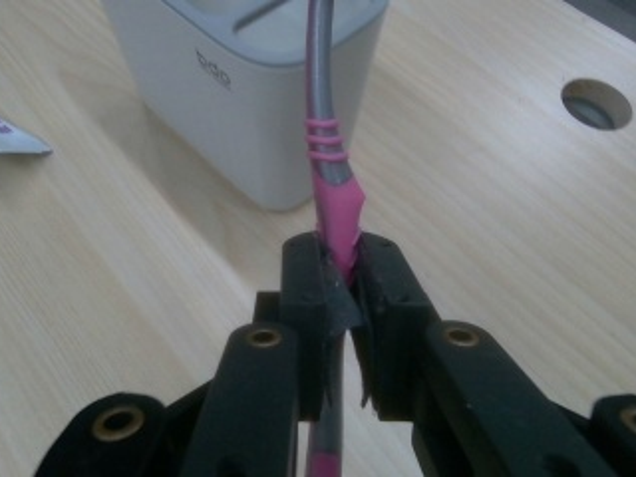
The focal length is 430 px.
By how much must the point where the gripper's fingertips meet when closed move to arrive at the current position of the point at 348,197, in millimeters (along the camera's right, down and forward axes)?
(4, -15, -17)

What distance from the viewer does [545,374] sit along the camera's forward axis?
0.230 m

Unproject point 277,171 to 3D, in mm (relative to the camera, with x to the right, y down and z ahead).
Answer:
(-21, -34, 218)

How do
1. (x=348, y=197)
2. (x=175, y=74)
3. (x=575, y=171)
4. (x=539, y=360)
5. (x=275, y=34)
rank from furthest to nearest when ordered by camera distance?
(x=575, y=171)
(x=539, y=360)
(x=175, y=74)
(x=275, y=34)
(x=348, y=197)

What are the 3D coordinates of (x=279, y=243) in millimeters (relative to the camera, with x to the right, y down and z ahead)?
(-23, 3, 249)

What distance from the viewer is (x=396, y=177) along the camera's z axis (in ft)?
0.910

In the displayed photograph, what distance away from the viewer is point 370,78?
0.314 metres

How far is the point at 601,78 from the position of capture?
0.337 metres

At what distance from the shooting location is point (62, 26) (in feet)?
1.013

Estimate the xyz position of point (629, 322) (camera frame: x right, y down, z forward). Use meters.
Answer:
(0.172, 0.047, 0.248)

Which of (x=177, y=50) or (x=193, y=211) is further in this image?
(x=193, y=211)

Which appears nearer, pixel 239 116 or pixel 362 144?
pixel 239 116

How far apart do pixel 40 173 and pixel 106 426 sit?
0.251 m

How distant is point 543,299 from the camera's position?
0.820 feet

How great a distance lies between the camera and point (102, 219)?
245mm

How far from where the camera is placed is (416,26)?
34.4 centimetres

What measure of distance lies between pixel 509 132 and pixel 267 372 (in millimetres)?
294

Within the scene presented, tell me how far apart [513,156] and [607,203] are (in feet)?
0.210

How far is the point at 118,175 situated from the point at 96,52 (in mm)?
111

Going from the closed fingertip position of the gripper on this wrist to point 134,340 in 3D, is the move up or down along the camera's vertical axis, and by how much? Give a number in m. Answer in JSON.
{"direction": "down", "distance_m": 0.046}

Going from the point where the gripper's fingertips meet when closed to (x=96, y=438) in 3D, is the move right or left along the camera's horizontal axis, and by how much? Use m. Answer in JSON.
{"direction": "left", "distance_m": 0.031}

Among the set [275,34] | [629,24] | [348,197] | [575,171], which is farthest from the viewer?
[629,24]

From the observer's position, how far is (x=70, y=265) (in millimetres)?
230

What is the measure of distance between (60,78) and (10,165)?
0.075 m

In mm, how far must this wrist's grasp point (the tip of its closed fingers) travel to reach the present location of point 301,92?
85

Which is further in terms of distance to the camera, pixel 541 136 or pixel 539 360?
pixel 541 136

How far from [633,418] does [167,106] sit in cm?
25.4
